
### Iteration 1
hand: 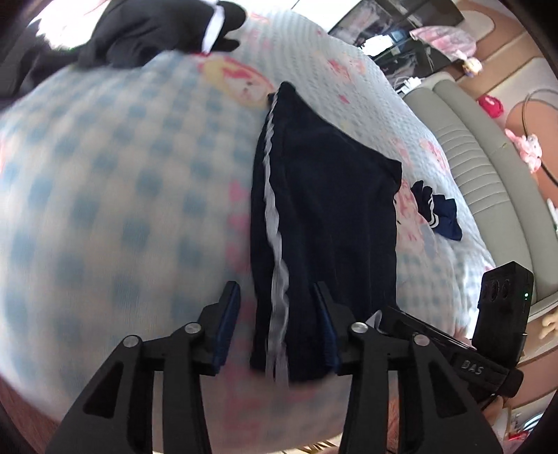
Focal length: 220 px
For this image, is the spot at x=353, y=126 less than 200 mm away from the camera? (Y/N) N.
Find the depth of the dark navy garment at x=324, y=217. 170 mm.
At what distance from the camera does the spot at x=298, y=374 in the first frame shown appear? 112 mm.
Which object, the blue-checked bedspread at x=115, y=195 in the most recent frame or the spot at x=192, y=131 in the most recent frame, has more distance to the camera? The spot at x=192, y=131 in the most recent frame.

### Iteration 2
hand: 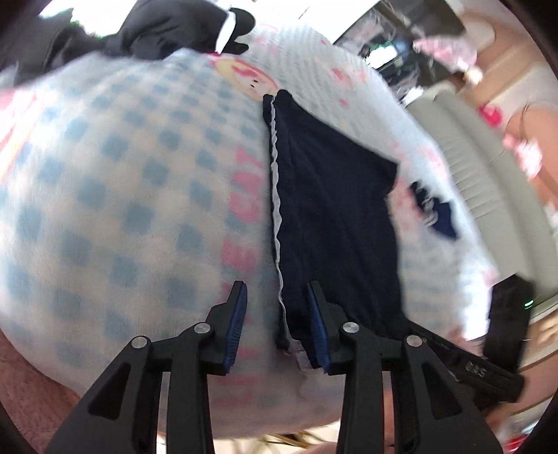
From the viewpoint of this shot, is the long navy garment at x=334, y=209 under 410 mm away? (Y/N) Y.
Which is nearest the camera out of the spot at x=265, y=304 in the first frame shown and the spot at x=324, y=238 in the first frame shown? The spot at x=265, y=304 in the first frame shown.
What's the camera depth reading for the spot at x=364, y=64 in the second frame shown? 840 mm.
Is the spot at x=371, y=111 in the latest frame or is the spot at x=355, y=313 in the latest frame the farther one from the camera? The spot at x=371, y=111 in the latest frame.
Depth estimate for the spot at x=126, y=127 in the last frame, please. 106 mm.
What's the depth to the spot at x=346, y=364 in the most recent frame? 61 mm.
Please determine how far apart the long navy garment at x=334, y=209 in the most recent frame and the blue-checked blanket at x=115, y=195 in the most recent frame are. 165 mm.
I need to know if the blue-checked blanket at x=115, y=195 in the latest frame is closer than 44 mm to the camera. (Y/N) N.
